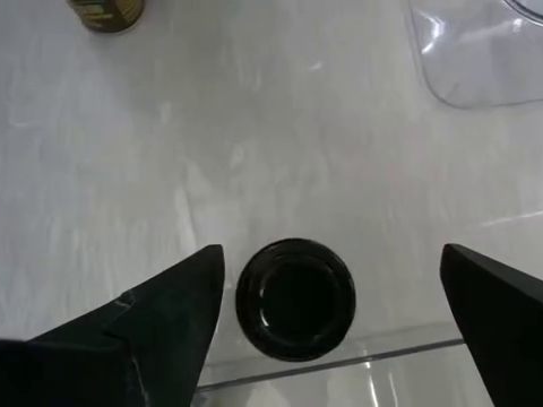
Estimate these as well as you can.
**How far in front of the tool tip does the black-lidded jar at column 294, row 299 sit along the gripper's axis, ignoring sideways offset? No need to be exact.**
2 cm.

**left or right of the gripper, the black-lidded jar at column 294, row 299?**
Left.

